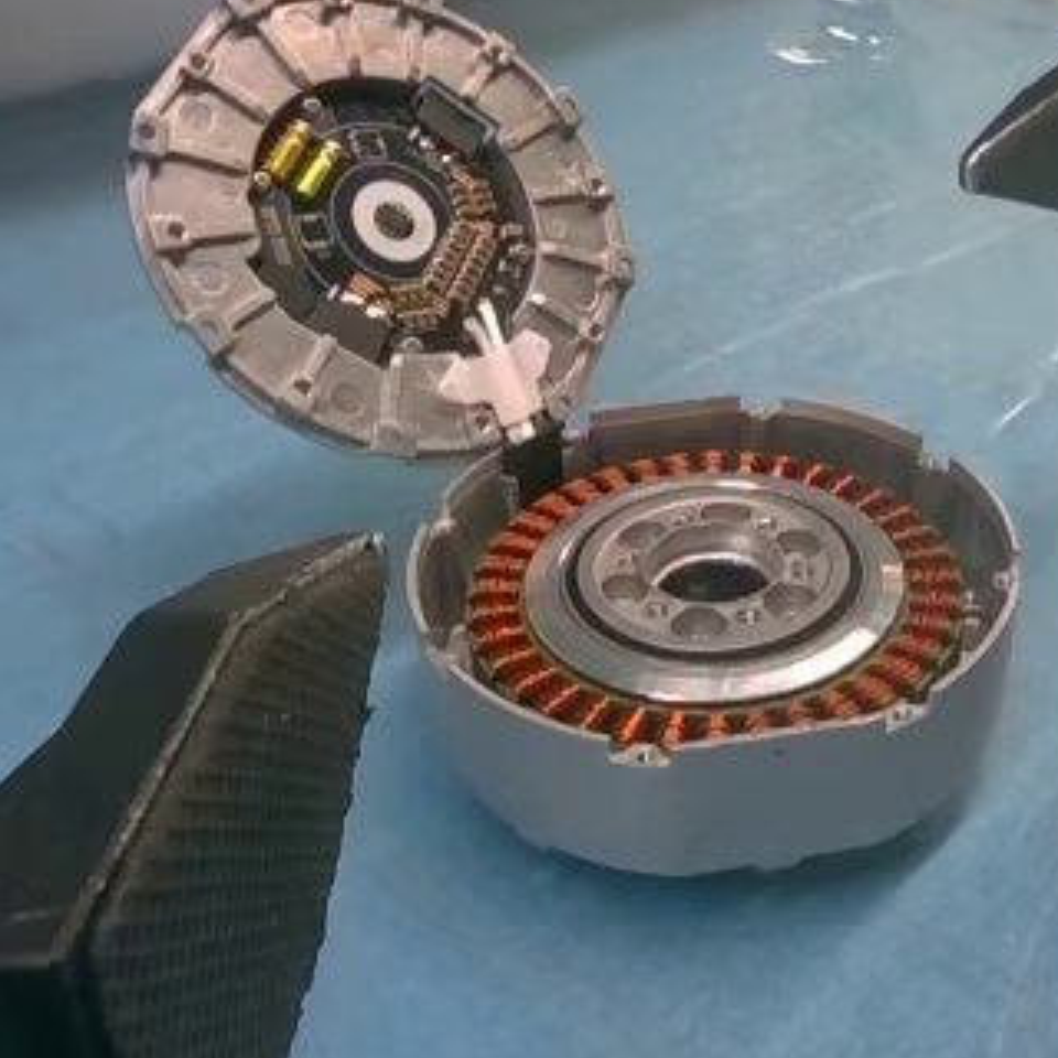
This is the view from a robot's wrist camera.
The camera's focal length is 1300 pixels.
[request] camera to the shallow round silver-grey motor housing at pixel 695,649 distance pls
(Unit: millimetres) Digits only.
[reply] 183
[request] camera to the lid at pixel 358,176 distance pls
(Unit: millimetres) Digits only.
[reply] 225
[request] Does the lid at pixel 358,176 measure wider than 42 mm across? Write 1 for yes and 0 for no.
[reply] 1
